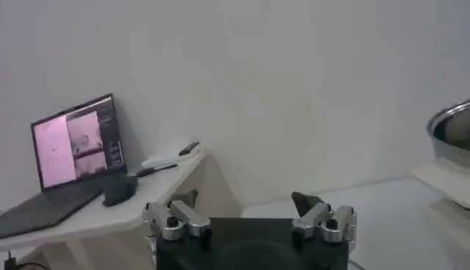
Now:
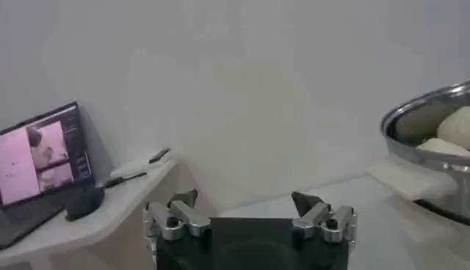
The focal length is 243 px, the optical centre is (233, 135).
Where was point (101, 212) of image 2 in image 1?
[135, 200]
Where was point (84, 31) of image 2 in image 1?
[121, 26]
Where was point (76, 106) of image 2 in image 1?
[111, 98]
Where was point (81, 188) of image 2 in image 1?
[115, 176]
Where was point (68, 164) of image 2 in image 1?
[103, 153]
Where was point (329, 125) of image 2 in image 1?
[363, 124]
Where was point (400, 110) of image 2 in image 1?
[450, 111]
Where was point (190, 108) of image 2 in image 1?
[220, 103]
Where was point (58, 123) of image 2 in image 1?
[94, 113]
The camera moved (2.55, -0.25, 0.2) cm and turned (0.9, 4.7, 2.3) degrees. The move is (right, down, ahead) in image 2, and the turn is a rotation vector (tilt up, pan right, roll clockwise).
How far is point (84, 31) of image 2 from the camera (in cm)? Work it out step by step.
In image 1: (121, 26)
Lens distortion: small
With the camera's turn undone = (121, 26) rotated by (-0.9, -4.7, -2.3) degrees = (92, 31)
Parallax in x = 92 - 84 = 8 px, too small to triangulate
Depth by eye ≈ 67.8 cm
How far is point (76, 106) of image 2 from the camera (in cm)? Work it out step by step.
In image 1: (111, 98)
Lens distortion: small
With the camera's turn undone = (111, 98) rotated by (-0.9, -4.7, -2.3) degrees = (84, 106)
Parallax in x = 84 - 76 = 8 px, too small to triangulate
Depth by eye ≈ 71.7 cm
